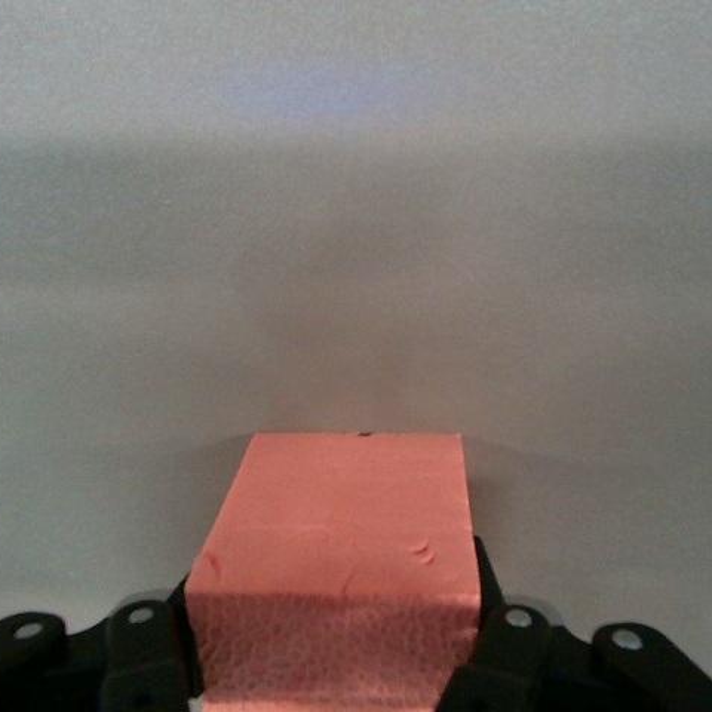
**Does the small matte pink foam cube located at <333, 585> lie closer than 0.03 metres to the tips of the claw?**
No

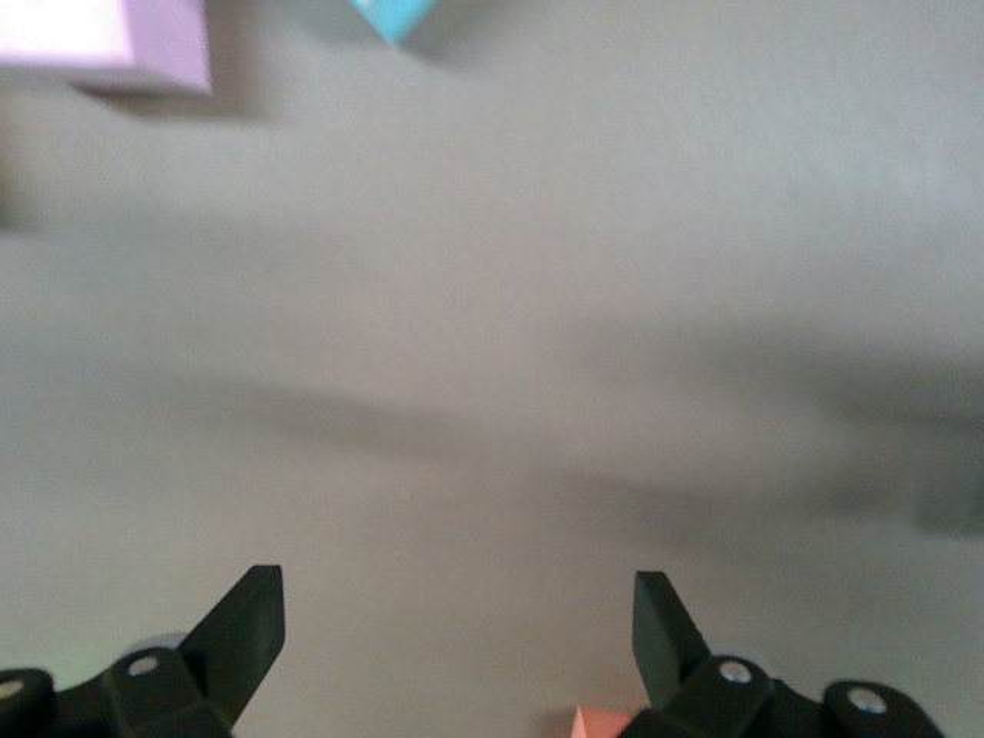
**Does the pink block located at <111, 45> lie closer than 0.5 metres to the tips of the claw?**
Yes

